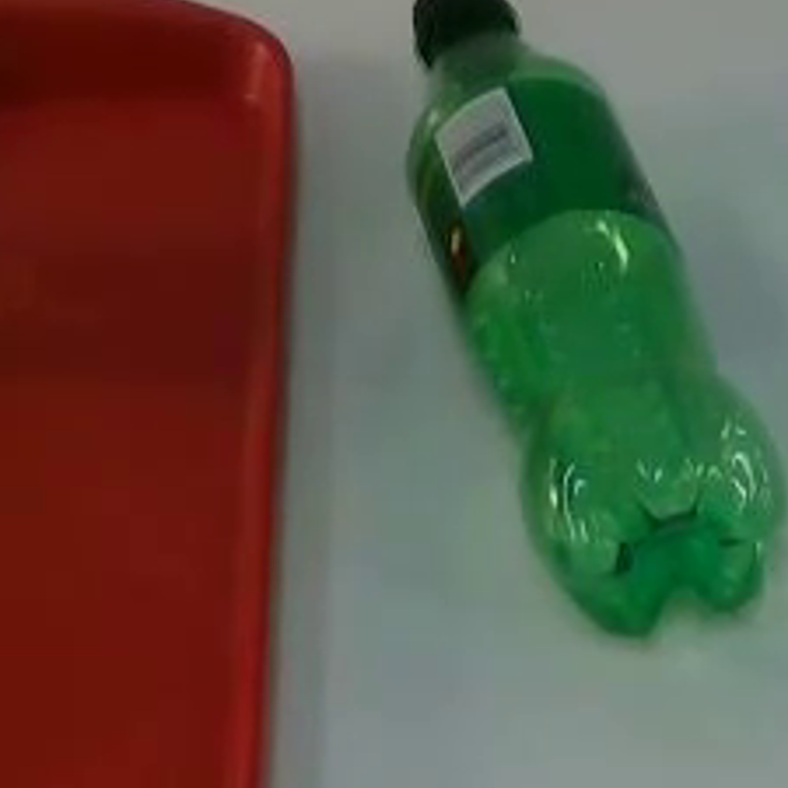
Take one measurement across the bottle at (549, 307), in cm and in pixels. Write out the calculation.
Actual size: about 5.6 cm
Edges: (469, 335), (681, 262)
Size in the image = sqrt((681 - 469)^2 + (335 - 262)^2) = 224 px
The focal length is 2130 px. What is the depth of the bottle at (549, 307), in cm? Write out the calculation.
Depth = focal length * actual size / size in the image = 2130 * 5.6 / 224 = 53.2 cm
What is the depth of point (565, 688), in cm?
50.7
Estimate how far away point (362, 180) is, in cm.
64.0
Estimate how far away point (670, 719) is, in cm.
50.0
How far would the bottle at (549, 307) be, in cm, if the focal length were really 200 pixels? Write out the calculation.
Depth = focal length * actual size / size in the image = 200 * 5.6 / 224 = 5.0 cm
